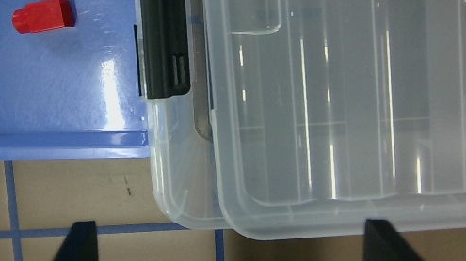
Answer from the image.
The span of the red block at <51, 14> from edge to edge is 3.1 centimetres.
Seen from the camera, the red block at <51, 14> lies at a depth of 45.5 centimetres.
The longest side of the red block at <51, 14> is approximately 6.1 centimetres.
